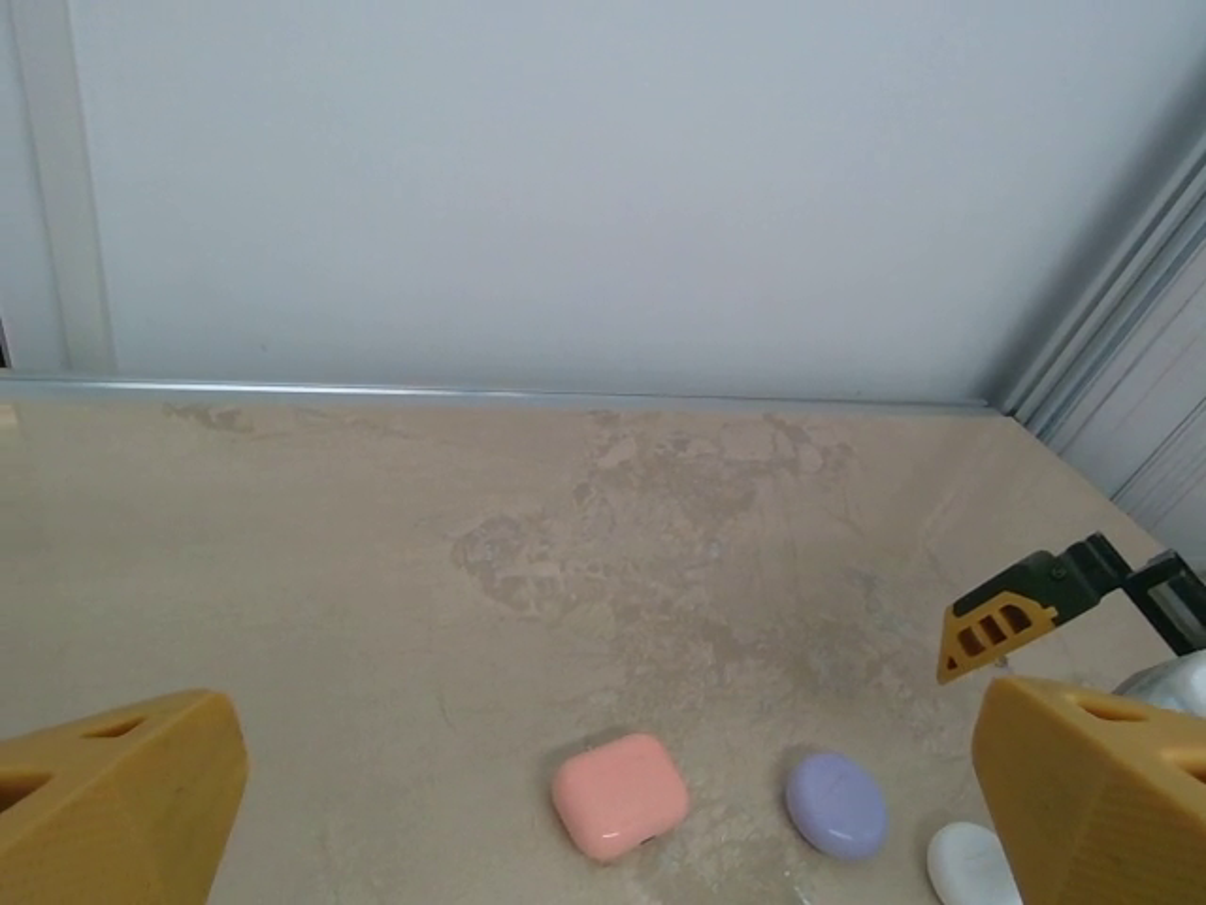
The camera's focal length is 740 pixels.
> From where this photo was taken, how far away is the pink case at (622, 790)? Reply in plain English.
The pink case at (622, 790) appears at a camera distance of 32.2 centimeters.
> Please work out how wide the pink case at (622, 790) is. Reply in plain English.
The real-world width of the pink case at (622, 790) is close to 5.9 centimeters.
